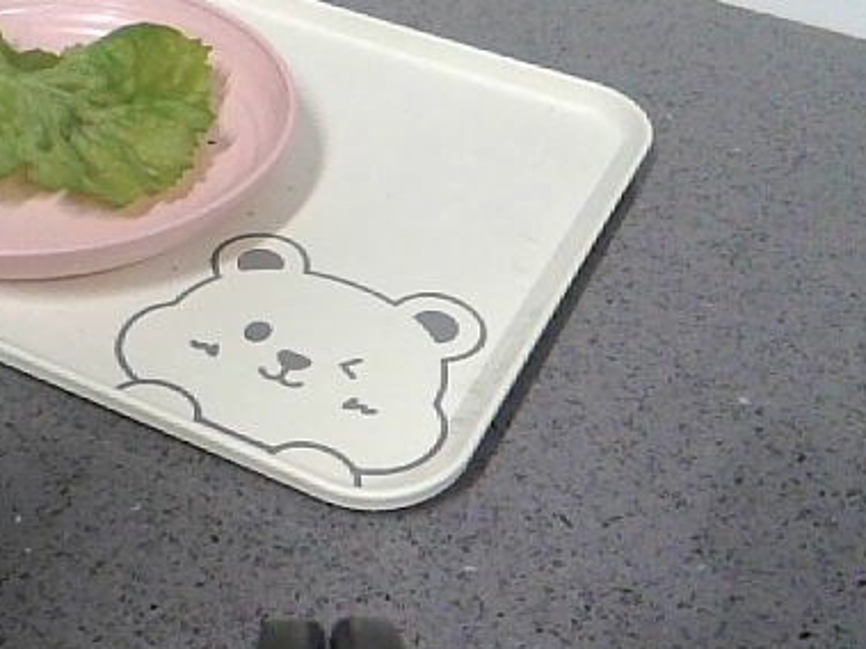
Prompt: If the arm must approach the bear drawing from the side without crossing over the lettuce leaf in the image, should it come from the right or left?
Response: right

Prompt: In image pixels, stepping by dx = x of the lettuce leaf minus x of the bear drawing moves you which way, left or right?
Response: left

